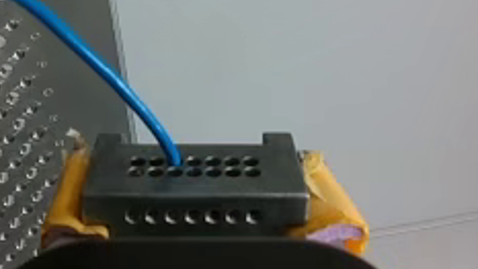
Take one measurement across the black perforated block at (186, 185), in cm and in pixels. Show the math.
Real size ≈ 4.0 cm
Opposite edges: (85, 185), (304, 185)
Size in pixels = 304 - 85 = 219 px
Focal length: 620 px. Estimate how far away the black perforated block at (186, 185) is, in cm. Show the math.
Distance = focal length × real size / size in pixels = 620 × 4.0 / 219 = 11.3 cm
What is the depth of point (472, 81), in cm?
124.7
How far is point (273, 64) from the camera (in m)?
1.133
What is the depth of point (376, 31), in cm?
115.5
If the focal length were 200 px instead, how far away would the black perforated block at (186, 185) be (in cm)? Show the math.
Distance = focal length × real size / size in pixels = 200 × 4.0 / 219 = 3.7 cm
